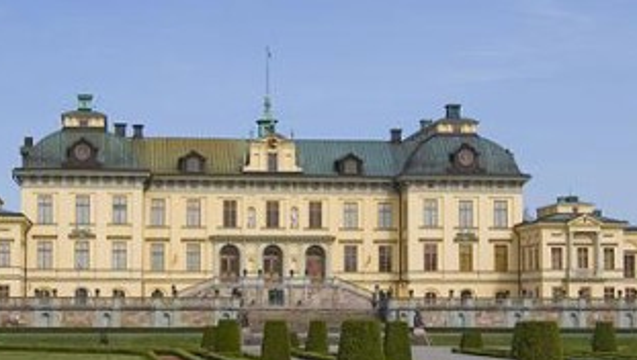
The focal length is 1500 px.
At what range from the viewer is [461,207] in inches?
2898

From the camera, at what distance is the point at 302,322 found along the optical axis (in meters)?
64.3

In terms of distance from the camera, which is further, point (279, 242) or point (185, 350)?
point (279, 242)

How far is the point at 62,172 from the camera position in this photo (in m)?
70.4

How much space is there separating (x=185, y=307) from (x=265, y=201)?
1018 centimetres

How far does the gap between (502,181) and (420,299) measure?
28.4ft

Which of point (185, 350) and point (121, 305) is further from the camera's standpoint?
point (121, 305)

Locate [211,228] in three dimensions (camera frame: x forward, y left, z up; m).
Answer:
(72.95, 5.18, -2.34)

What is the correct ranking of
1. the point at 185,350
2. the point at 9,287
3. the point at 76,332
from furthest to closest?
the point at 9,287 → the point at 76,332 → the point at 185,350

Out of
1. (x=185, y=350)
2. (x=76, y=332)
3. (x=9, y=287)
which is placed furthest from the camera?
(x=9, y=287)

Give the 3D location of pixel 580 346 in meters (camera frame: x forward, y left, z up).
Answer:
(49.19, -8.52, -5.43)

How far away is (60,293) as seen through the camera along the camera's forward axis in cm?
7042

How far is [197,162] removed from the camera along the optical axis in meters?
72.9

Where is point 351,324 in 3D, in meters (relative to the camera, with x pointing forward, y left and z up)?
(24.11, -0.52, -2.31)

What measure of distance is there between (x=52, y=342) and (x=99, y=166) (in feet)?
73.8

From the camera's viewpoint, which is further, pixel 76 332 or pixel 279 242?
pixel 279 242

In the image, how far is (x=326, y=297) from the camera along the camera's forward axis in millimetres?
68335

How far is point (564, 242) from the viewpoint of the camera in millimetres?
71699

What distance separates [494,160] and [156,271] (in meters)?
17.4

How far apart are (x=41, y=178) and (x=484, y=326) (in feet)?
71.3

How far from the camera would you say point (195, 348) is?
44.2m

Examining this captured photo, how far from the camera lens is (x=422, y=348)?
50.8m

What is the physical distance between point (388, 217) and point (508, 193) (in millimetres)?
6052
